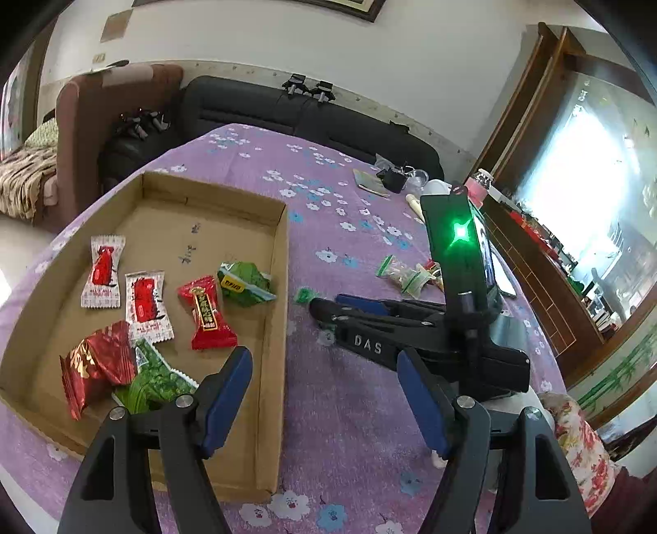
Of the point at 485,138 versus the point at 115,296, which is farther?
the point at 485,138

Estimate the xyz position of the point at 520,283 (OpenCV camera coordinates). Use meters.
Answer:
(0.938, -0.001, 0.945)

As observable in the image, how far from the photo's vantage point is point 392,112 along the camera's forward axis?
142.3cm

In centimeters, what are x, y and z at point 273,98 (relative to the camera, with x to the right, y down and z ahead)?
(-30.2, -109.3, 118.2)

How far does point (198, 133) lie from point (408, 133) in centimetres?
141.3

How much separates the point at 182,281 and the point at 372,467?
223 mm

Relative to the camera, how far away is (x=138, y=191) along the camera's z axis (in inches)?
9.37

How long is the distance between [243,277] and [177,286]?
0.07 meters

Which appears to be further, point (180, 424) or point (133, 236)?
point (133, 236)

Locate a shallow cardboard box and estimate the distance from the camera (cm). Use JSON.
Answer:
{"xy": [282, 263], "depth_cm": 22.9}

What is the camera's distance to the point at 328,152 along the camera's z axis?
26.08 inches

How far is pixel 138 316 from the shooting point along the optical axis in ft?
0.49

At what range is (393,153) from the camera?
142.9cm

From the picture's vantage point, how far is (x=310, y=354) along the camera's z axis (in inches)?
8.23

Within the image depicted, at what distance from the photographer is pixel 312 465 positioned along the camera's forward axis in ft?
0.46

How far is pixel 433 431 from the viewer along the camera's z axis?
69 millimetres

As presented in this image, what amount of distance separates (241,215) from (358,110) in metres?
1.61

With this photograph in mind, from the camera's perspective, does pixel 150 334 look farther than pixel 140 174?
No
